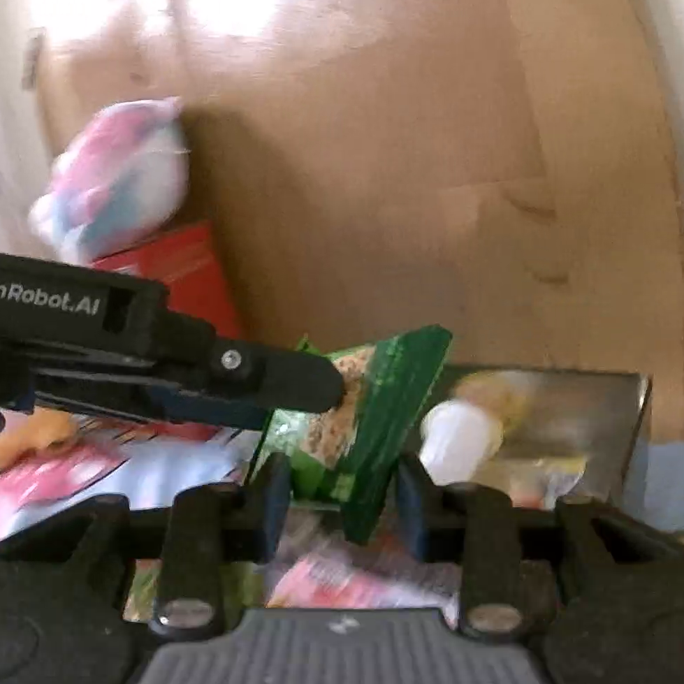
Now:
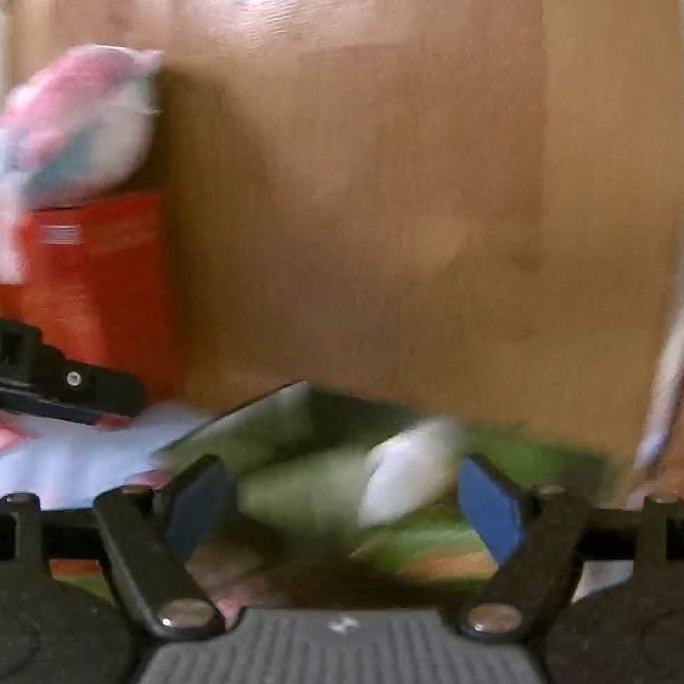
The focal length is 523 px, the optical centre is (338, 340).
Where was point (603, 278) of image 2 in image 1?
[616, 210]
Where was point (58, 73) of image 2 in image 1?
[91, 134]
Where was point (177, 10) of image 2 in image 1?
[184, 56]
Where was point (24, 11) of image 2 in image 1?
[48, 85]
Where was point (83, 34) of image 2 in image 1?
[106, 96]
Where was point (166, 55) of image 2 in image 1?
[184, 98]
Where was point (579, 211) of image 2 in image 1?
[577, 152]
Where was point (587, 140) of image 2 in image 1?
[567, 85]
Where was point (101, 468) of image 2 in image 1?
[200, 471]
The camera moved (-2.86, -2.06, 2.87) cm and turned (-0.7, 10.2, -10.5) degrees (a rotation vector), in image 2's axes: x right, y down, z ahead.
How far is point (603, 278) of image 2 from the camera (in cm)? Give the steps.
Match in image 1: (616, 210)
Lens distortion: too large to triangulate
Estimated depth ≈ 30.2 cm
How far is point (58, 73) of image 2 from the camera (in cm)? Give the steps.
Match in image 1: (91, 134)
Lens distortion: too large to triangulate
Estimated depth ≈ 34.4 cm
